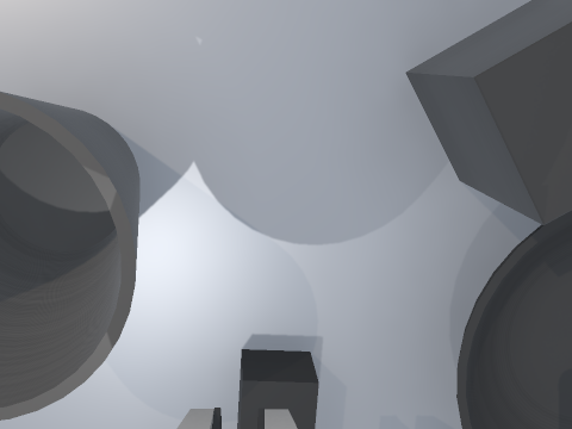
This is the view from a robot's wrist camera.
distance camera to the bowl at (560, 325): 9.3 in
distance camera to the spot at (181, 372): 9.2 in
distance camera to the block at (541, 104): 6.2 in
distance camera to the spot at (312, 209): 8.8 in
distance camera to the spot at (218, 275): 8.9 in
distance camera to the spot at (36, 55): 8.0 in
